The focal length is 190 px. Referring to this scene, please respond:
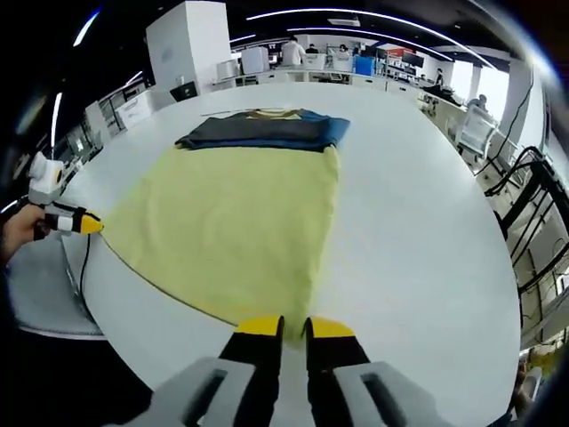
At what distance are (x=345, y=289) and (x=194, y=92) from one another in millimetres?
2969

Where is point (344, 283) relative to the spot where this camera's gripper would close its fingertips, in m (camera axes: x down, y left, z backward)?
(-0.014, -0.028, -0.004)

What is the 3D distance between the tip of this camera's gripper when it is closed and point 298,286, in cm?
1.5

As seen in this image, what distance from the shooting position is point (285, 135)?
28.4 centimetres

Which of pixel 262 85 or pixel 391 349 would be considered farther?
pixel 262 85

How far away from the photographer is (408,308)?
0.369 ft

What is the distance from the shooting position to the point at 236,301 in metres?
0.127

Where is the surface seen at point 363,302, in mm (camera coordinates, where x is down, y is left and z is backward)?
(53, -52, -121)

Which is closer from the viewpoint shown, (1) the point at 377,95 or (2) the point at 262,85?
(1) the point at 377,95

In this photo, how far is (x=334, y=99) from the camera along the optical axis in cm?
48.8

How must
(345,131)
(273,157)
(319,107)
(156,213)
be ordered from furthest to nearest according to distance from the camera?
(319,107) > (345,131) > (273,157) > (156,213)

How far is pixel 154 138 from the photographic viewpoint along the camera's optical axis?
1.431ft

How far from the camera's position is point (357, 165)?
22.8 centimetres

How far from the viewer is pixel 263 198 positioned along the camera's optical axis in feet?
0.638

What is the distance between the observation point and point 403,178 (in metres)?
0.209

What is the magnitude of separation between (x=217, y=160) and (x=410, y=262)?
28.3cm

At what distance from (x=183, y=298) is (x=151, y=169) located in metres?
0.299

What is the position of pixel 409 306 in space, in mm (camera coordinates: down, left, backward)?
(60, -89, -113)

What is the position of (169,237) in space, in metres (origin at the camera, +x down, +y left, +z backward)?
(0.010, 0.131, -0.170)

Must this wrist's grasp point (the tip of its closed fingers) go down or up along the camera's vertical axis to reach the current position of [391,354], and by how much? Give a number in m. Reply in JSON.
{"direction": "down", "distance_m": 0.031}

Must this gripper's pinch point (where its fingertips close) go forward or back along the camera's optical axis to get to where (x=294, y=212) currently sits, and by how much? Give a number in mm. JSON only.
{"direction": "forward", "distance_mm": 52}

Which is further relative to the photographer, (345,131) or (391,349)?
(345,131)

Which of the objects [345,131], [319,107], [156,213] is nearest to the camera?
[156,213]

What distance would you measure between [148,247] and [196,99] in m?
1.130

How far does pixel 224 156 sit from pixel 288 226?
18.0cm

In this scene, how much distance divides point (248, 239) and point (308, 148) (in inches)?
6.66

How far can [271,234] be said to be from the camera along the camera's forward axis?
0.165m
